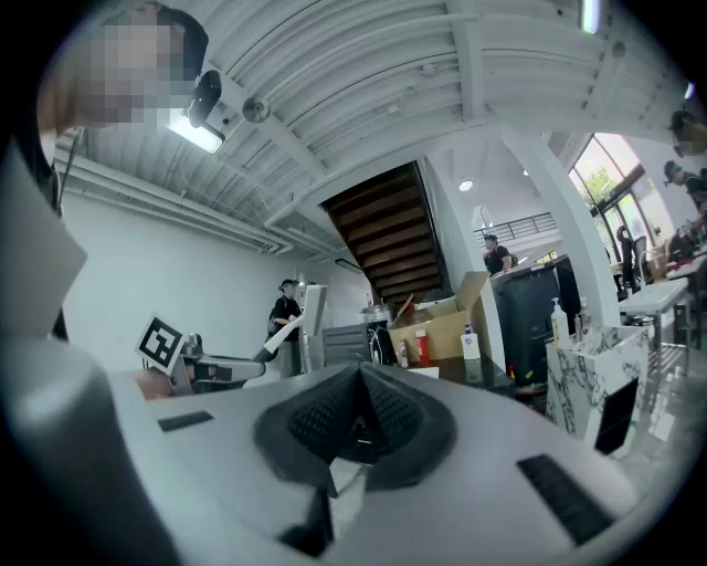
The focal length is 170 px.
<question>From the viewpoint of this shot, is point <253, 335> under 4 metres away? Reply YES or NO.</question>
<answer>YES.</answer>
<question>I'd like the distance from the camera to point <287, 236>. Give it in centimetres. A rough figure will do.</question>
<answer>About 238 centimetres.</answer>
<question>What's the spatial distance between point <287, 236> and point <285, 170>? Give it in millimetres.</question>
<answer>Best guess: 981 millimetres.</answer>
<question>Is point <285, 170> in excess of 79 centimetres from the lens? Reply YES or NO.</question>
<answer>YES.</answer>
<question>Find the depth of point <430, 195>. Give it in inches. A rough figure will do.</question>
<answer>About 84 inches.</answer>
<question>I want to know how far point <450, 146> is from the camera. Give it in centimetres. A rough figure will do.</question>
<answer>Depth: 128 centimetres.</answer>
